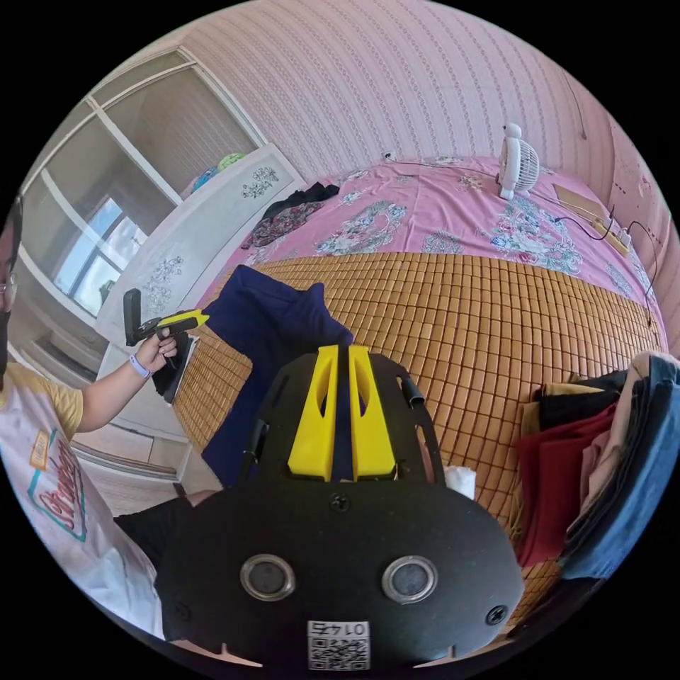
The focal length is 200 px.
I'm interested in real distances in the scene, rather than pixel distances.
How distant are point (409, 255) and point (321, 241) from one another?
1.355ft

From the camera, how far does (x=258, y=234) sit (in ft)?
3.540

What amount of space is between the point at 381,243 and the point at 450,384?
49.2 centimetres

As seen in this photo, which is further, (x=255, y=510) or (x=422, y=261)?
(x=422, y=261)

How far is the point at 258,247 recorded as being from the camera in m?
1.057

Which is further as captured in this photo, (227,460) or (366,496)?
(227,460)

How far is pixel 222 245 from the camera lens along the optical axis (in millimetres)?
1104

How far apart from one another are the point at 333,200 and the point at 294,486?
1.274 m

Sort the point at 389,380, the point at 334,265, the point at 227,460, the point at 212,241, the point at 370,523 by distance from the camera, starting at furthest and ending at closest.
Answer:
the point at 212,241 → the point at 334,265 → the point at 227,460 → the point at 389,380 → the point at 370,523

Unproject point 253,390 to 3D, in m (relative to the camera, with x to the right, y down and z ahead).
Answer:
(-0.235, 0.120, 0.494)

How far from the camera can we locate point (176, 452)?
3.783 ft

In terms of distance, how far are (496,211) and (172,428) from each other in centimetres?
220.9

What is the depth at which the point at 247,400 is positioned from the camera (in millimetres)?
484

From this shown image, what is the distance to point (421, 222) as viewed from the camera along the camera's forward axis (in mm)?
563

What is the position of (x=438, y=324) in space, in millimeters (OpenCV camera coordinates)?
(202, -45, 385)

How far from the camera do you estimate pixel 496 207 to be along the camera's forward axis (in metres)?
0.467

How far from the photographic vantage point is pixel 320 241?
2.512ft

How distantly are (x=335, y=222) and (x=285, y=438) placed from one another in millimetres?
950

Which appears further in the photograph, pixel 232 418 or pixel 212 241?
pixel 212 241

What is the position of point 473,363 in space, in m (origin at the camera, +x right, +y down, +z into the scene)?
(0.246, 0.032, 0.321)

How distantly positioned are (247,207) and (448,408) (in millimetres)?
1664

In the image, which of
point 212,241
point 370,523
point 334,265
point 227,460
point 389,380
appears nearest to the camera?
point 370,523

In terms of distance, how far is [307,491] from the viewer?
46mm
